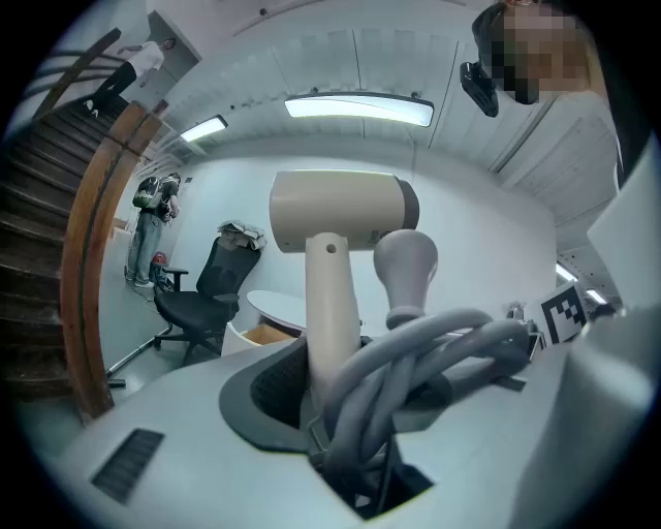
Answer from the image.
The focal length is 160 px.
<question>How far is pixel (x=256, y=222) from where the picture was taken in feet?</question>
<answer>Roughly 4.9 feet.</answer>
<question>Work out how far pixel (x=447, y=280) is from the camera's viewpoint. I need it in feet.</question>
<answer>That's 3.4 feet.</answer>
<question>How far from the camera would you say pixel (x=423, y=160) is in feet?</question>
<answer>The depth is 4.0 feet.</answer>
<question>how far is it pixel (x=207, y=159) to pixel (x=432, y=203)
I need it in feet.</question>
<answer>Somewhere around 11.6 feet.</answer>
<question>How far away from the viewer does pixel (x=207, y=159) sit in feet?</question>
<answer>6.8 feet or so.</answer>
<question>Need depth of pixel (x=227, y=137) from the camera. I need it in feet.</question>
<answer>6.1 feet.</answer>
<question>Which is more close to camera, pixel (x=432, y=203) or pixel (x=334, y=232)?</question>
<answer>The nearer one is pixel (x=334, y=232).</answer>
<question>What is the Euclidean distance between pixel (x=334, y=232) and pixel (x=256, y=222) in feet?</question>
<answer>My estimate is 5.3 feet.</answer>
